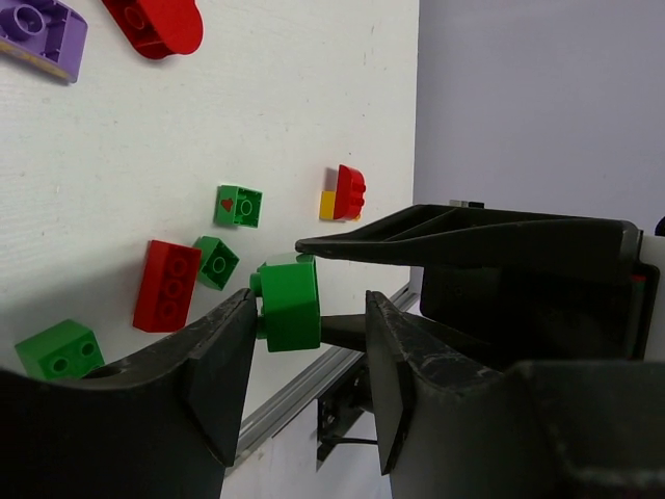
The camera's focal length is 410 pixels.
Q1. A crop window starts centred on the image; to move it farther from the green brick at pixel column 220, row 260, should it slide right or left?
A1. Right

Q2. Would the centre of the photo get closer to the green brick at pixel column 220, row 260 if the green brick at pixel column 220, row 260 were nudged slightly rightward?
A2. Yes

